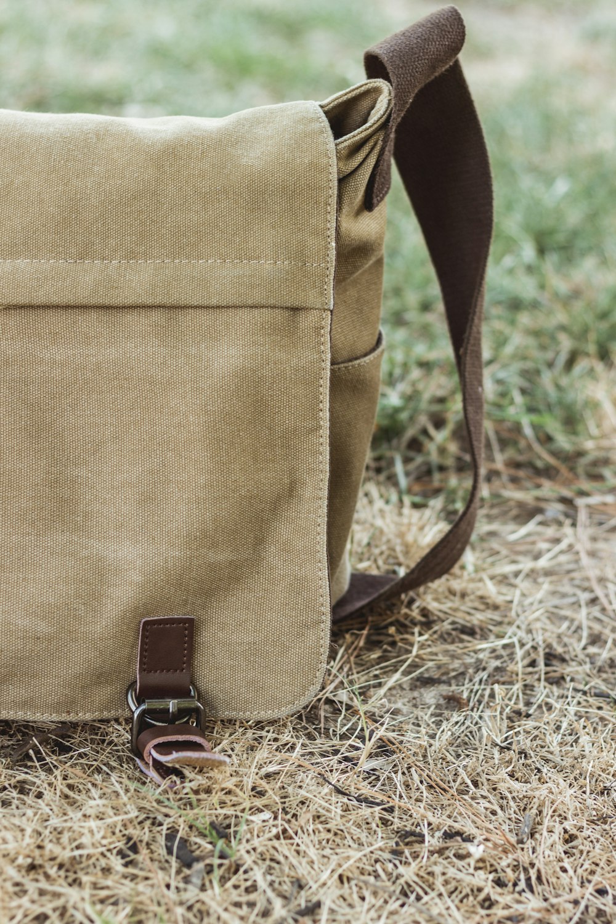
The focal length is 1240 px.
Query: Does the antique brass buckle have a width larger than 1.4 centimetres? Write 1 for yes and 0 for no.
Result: 1
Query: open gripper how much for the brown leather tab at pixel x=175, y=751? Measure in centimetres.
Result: 2.4 centimetres.
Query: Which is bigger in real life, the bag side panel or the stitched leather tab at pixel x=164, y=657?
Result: The bag side panel.
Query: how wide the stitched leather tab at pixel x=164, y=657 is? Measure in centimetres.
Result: 2.5 centimetres.
